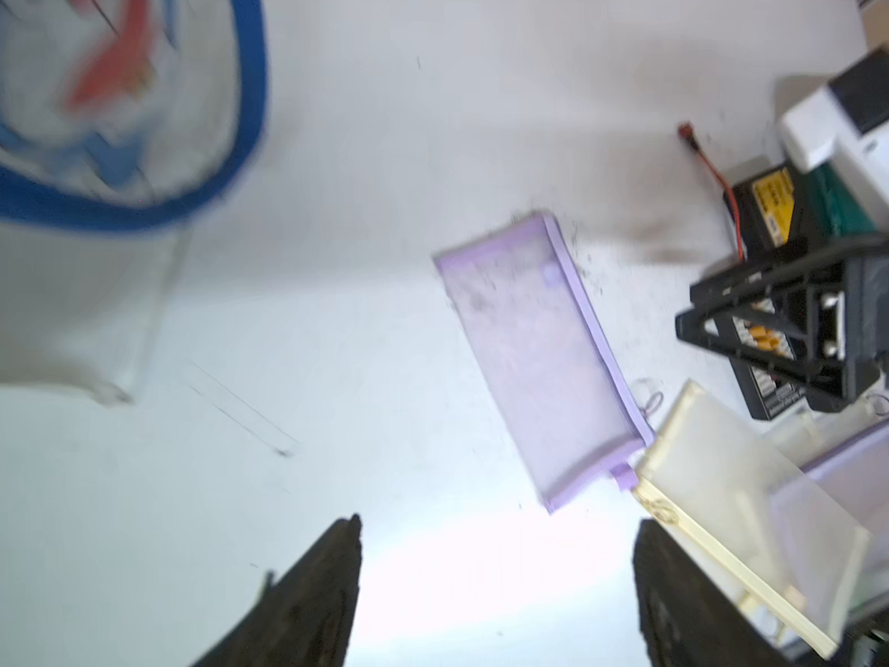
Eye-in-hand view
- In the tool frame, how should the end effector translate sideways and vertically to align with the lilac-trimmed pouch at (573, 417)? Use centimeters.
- The in-plane displacement from the gripper axis to the lilac-trimmed pouch at (573, 417) amounts to 6.6 centimeters right and 12.7 centimeters down.
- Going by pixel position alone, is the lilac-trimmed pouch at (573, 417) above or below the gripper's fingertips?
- In the image, the lilac-trimmed pouch at (573, 417) is above the gripper's fingertips.
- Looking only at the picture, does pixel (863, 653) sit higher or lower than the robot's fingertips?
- Pixel (863, 653) is lower in the picture.
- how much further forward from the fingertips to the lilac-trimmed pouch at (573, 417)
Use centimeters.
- For the fingertips to be even with the lilac-trimmed pouch at (573, 417), the arm must advance 19.8 centimeters.
